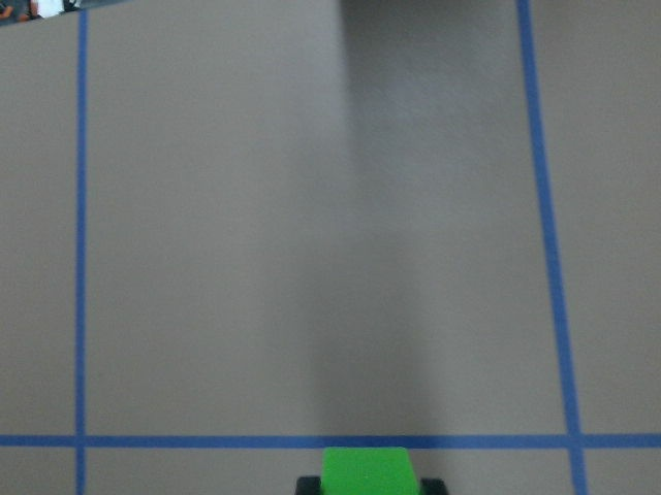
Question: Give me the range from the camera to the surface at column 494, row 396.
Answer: 35.2 centimetres.

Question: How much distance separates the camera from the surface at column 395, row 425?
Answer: 36.3 centimetres.

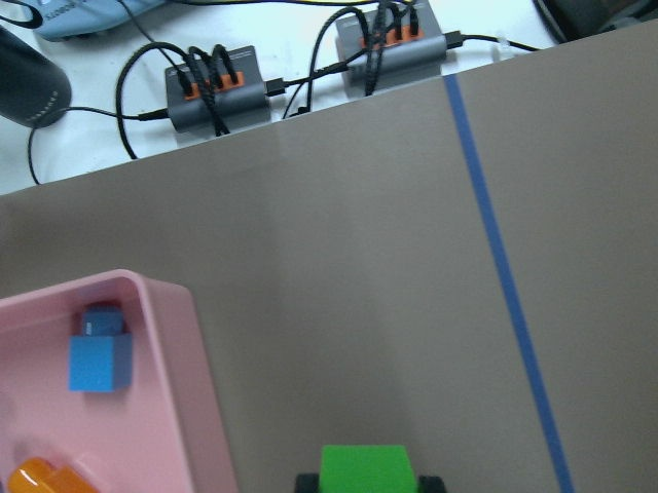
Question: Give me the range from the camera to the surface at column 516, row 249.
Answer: 35.3 centimetres.

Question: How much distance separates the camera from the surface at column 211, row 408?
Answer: 33.2 centimetres.

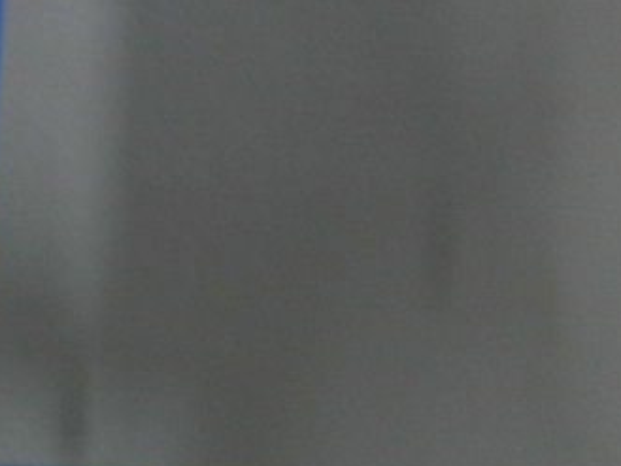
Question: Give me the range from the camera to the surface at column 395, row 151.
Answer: 25.0 centimetres.

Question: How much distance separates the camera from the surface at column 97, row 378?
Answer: 23.9 centimetres.

